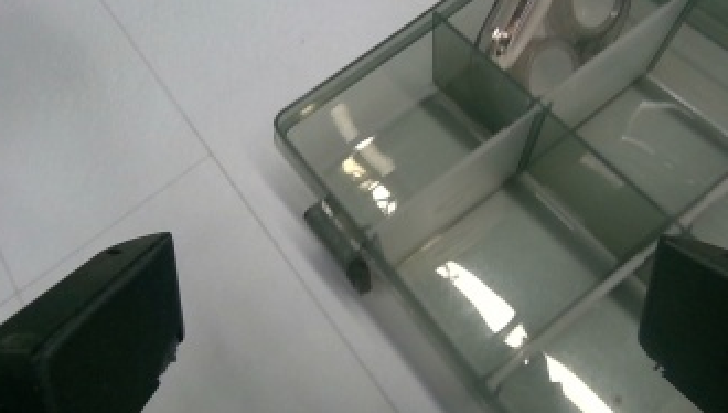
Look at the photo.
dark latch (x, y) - <340, 252>
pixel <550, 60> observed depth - 16.4 centimeters
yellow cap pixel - not in view
